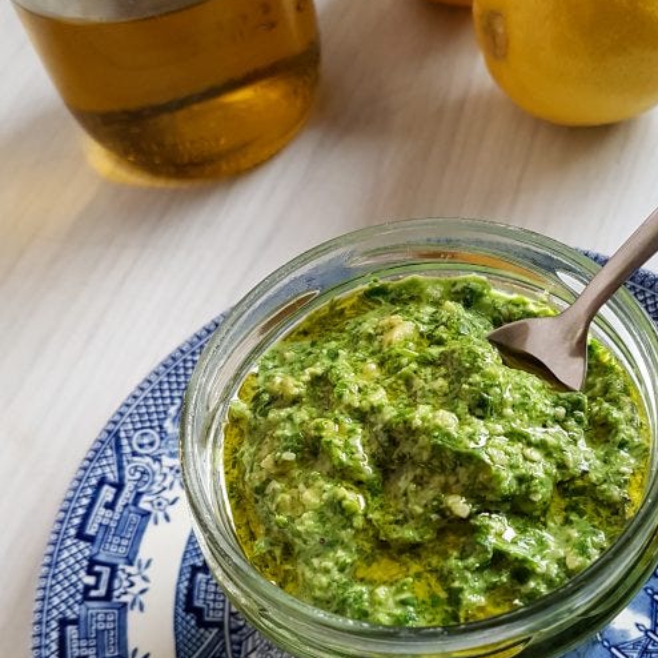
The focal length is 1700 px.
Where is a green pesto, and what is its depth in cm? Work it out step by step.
Pixel: (425, 457)
Edge pixels: (225, 449), (645, 465)
Apparent span = √((645 - 225)² + (465 - 449)²) = 420 px
Actual span ≈ 7.3 cm
Depth = focal length · actual span / apparent span = 1700 · 7.3 / 420 = 29.5 cm
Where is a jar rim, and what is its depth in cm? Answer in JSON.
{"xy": [444, 633], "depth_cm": 27.0}
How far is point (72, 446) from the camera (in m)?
0.379
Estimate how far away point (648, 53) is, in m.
0.377
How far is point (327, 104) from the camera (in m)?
0.435
